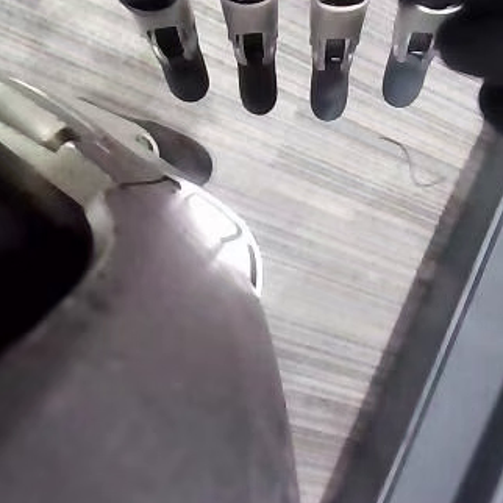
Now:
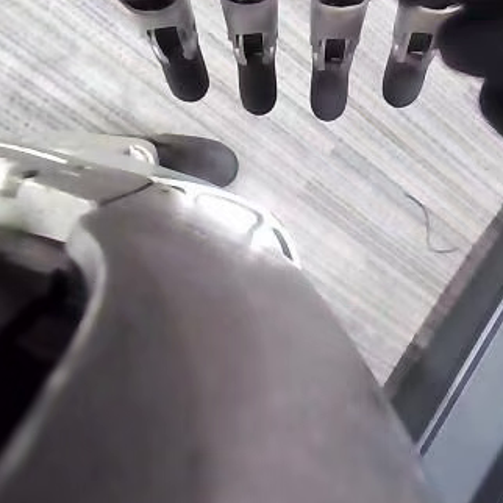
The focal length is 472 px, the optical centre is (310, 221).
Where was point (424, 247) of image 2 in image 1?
[410, 184]
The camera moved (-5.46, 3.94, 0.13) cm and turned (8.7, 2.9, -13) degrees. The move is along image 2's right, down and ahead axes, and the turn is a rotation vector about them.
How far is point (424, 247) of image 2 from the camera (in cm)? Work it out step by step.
In image 1: (410, 184)
Lens distortion: small
With the camera's turn undone = (410, 184) rotated by (-8.7, -2.9, 13) degrees = (383, 276)
Disparity in x = 383 - 424 = -41 px
Pixels from centre = 383 - 310 = 73 px
Depth = (focal length * move right - pixels from centre * move ahead) / disparity = (472 * (-5.46) - 73 * 0.13) / (-41) = (-2577.12 - 9.49) / (-41) = -2586.61 / (-41) = 63.1 cm
